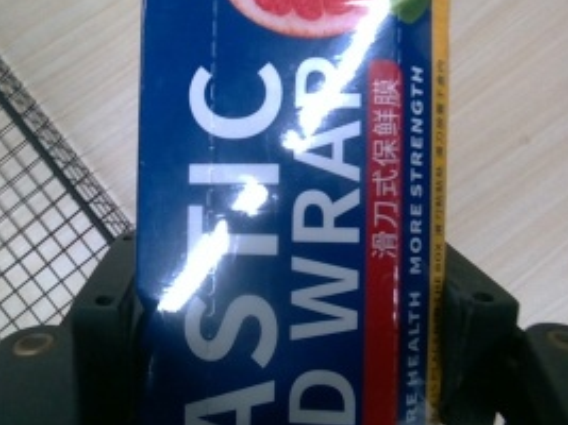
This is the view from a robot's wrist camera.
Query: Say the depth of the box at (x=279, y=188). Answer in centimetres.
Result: 7.5
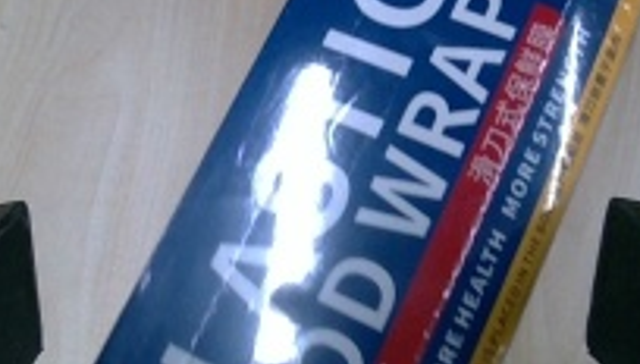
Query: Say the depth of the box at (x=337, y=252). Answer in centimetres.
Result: 9.7
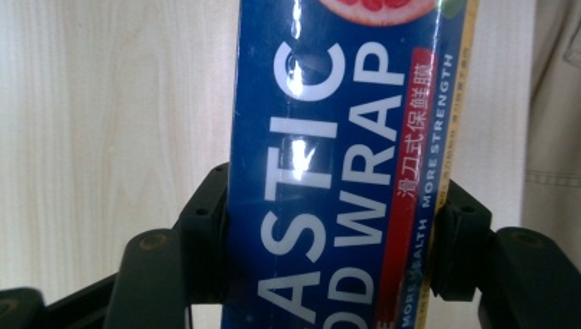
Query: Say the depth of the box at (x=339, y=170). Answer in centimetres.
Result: 7.1
